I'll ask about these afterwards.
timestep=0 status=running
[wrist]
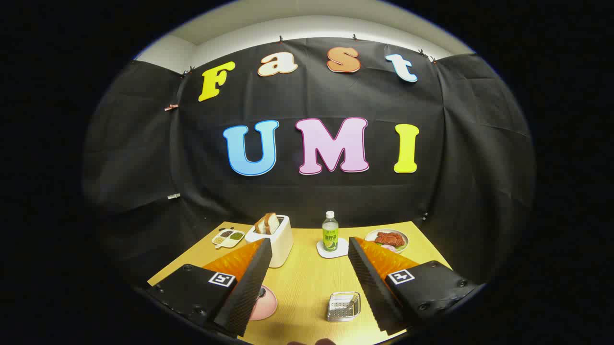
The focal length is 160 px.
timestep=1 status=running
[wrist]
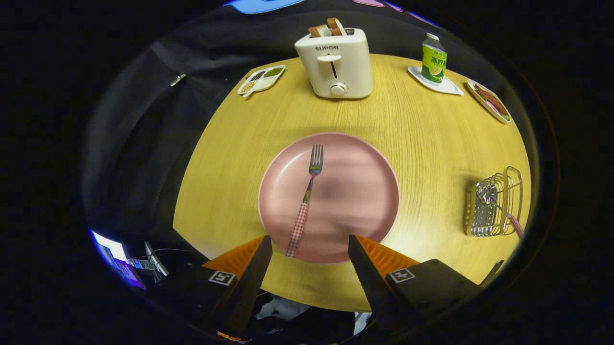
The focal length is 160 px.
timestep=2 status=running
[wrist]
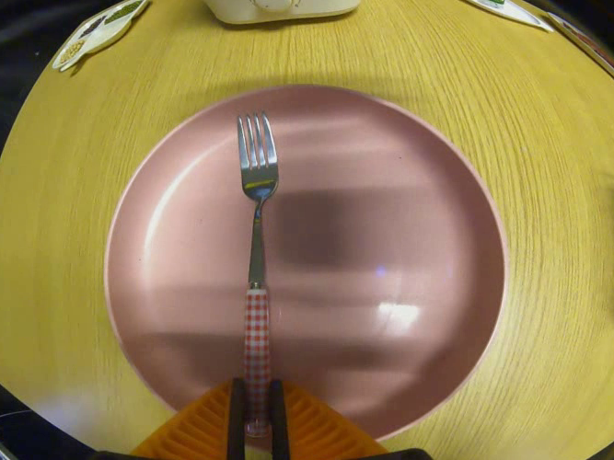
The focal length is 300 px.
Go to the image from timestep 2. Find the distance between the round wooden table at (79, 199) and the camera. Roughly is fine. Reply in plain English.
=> Around 20cm.
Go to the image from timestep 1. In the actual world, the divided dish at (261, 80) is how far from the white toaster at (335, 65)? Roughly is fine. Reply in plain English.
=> Around 33cm, point to point.
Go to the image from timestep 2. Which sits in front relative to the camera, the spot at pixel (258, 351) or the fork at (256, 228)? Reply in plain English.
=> The spot at pixel (258, 351).
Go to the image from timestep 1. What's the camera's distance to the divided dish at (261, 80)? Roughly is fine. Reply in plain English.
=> About 40cm.
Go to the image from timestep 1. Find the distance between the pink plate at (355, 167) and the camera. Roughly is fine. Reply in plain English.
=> Looks like 22cm.
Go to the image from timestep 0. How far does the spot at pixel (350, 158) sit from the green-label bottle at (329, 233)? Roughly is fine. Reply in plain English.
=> 43cm
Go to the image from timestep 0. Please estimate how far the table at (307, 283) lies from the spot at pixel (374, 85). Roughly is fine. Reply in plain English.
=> approx 108cm
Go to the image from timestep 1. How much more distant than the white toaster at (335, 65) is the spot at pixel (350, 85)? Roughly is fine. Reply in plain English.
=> Roughly 5cm.
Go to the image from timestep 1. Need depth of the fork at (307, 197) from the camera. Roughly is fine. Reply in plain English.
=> Roughly 23cm from the viewpoint.
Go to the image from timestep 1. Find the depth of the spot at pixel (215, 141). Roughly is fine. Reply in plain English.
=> The camera is 36cm from the spot at pixel (215, 141).
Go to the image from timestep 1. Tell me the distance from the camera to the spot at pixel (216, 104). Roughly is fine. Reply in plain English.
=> Looks like 69cm.
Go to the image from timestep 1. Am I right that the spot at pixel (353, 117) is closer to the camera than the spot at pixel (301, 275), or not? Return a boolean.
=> False
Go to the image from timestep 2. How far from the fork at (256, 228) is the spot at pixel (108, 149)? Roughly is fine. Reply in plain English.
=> Close to 16cm.
